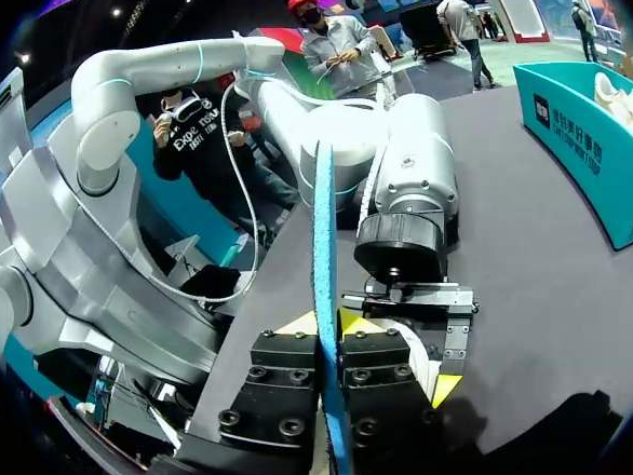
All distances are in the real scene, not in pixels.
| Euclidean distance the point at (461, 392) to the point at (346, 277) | 0.224 m |
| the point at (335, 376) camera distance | 0.091 m |
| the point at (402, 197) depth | 0.218 m |
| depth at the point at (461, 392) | 0.143 m |
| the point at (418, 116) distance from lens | 0.238 m |
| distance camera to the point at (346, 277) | 0.330 m |
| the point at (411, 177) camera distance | 0.207 m |
